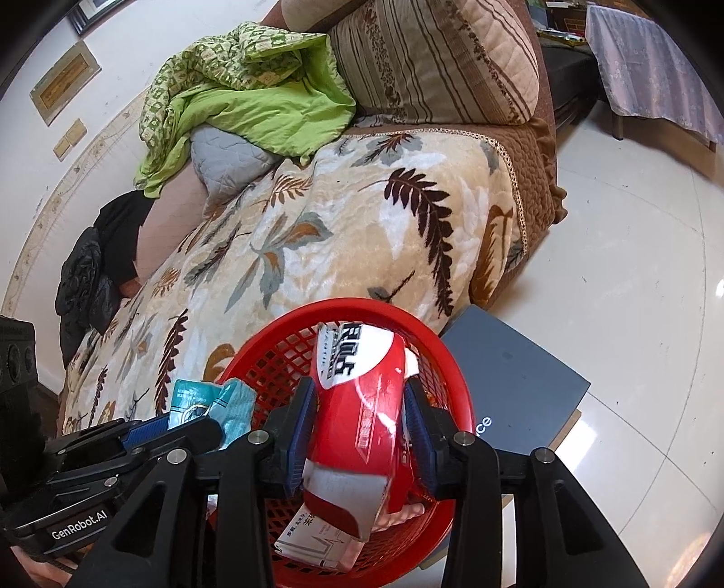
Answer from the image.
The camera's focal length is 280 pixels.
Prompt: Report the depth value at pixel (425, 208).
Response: 0.274 m or so.

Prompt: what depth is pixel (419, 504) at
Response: I'd estimate 0.110 m.

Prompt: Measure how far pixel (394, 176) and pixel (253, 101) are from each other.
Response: Looks like 0.547 m.

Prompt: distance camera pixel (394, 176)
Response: Pixel (394, 176) sits about 0.311 m away.

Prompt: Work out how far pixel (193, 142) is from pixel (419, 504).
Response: 0.966 m or so.

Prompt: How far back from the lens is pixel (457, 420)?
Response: Looks like 0.124 m.

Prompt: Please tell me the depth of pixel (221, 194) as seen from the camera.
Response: Estimated at 0.625 m.

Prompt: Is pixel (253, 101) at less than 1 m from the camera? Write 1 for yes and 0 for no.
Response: 1

